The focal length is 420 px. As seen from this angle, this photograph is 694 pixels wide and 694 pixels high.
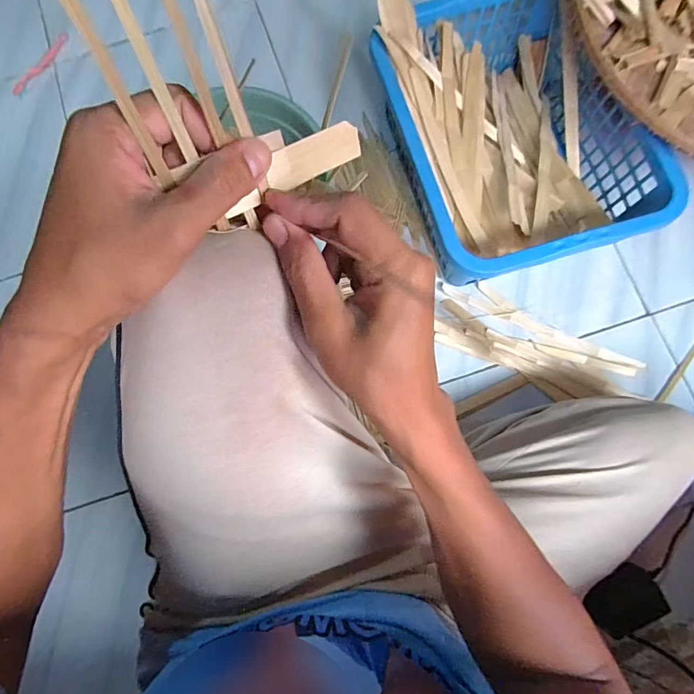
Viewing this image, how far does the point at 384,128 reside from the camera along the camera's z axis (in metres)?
0.737

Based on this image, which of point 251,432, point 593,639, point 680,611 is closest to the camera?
point 251,432

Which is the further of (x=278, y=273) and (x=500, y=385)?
(x=500, y=385)

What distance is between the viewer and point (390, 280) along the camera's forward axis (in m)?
0.206

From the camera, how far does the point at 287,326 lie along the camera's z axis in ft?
0.775

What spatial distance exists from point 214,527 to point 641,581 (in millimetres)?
543

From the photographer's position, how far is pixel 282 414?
0.261 metres

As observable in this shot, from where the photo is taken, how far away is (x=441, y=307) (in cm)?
67.2

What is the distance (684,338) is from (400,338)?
65.8cm

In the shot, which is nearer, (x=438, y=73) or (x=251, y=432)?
(x=251, y=432)

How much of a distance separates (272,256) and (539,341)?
1.816 ft

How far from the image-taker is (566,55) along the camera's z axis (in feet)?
2.094

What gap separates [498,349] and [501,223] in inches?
7.32

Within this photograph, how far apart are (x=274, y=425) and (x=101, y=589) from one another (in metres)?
0.565

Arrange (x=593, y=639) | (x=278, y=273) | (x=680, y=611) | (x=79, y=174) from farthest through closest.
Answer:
(x=680, y=611) > (x=593, y=639) > (x=278, y=273) > (x=79, y=174)

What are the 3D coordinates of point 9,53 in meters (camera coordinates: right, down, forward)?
(-0.641, -0.557, 0.778)

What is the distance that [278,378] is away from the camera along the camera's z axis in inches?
9.71

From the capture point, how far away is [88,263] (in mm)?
177

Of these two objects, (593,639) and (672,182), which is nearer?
(593,639)

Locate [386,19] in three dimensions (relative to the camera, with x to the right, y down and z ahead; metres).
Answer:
(0.053, -0.452, 0.600)

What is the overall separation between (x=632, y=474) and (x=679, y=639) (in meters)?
0.274

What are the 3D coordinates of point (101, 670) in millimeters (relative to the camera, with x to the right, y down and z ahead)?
(-356, 467, 581)

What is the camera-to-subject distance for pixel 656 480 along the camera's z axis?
0.488 meters
